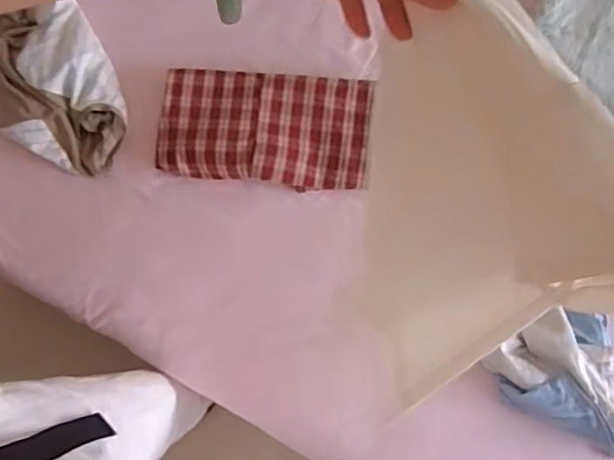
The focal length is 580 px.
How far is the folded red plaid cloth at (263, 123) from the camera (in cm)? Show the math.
Edges: (159, 121), (367, 138)
True size ~ 32.4 cm
Size in pixels = sqrt((367 - 159)**2 + (138 - 121)**2) = 209 px
Distance from the camera = focal length * true size / size in pixels = 580 * 32.4 / 209 = 89.9 cm
